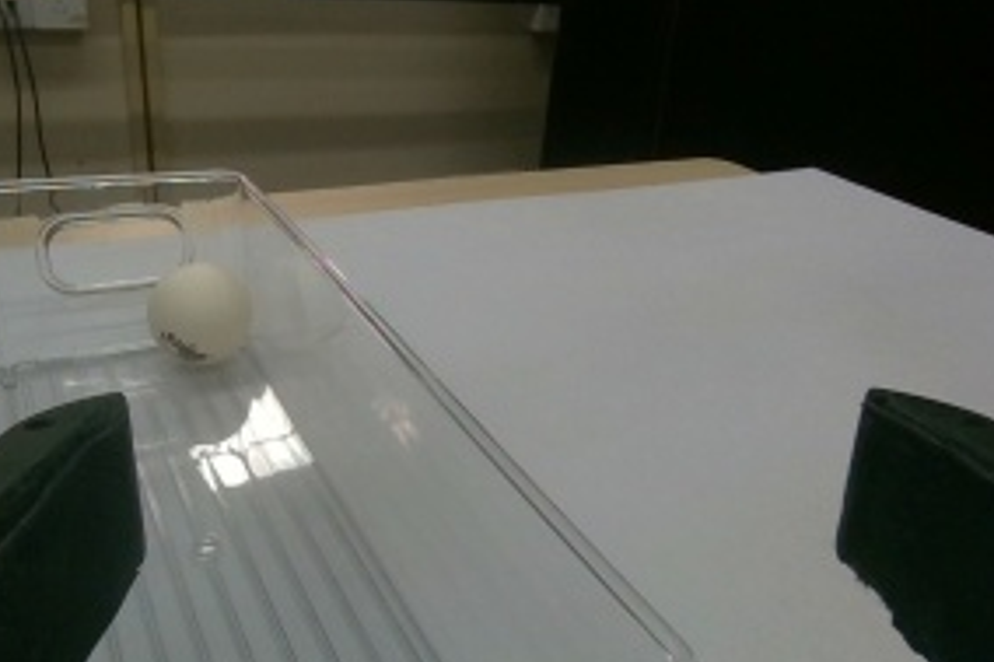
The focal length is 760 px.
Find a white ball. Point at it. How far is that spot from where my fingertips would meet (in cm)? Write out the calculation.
Where the fingertips would meet: pixel (478, 425), depth ≈ 11.4 cm
White ball: pixel (197, 313), depth ≈ 30.4 cm
Ahead = object depth − fingertip depth = 30.4 − 11.4 = 19.0 cm
Right of the fingertips ≈ -9.6 cm
Down from the fingertips ≈ -3.2 cm
Total distance = √(ahead² + right² + down²) = √(19.0² + (-9.6)² + (-3.2)²) = 21.5 cm
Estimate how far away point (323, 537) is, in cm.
24.1
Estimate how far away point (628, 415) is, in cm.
31.8
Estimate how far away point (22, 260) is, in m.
0.312
